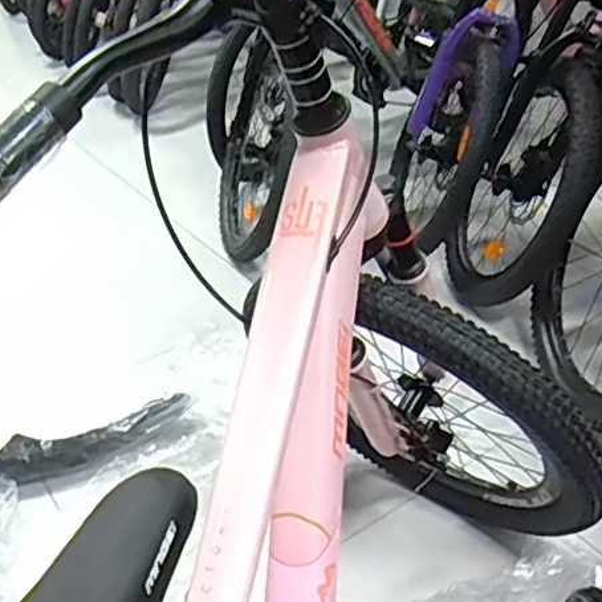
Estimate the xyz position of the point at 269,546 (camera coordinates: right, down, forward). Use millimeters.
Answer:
(-24, 188, 567)

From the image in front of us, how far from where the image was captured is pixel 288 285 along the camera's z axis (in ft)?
1.744

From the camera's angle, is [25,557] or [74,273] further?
[74,273]

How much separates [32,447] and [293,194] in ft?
2.670

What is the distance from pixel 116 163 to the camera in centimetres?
212.3

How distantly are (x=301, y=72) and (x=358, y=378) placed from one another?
34.6cm

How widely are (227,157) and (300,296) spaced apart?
4.113 ft

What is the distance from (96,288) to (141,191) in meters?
0.450

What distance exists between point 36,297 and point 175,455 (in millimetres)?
595

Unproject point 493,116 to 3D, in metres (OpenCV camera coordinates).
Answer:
(0.338, -0.324, 1.323)

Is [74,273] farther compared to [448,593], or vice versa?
[74,273]

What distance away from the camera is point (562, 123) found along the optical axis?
1276 mm

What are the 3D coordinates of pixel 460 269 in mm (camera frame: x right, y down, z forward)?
(319, -62, 1501)

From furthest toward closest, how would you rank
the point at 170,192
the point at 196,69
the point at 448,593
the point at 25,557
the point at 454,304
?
the point at 196,69
the point at 170,192
the point at 454,304
the point at 25,557
the point at 448,593

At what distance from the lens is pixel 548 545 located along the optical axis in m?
1.012

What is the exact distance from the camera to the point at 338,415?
0.581 metres

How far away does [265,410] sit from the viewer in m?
0.505

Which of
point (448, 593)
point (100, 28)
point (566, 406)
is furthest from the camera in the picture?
point (100, 28)

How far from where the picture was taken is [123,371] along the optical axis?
139.0cm

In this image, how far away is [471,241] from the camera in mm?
1634

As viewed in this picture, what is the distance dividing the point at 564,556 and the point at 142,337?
81.3cm

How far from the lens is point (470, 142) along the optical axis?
4.586 feet

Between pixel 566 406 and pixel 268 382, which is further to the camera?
pixel 566 406
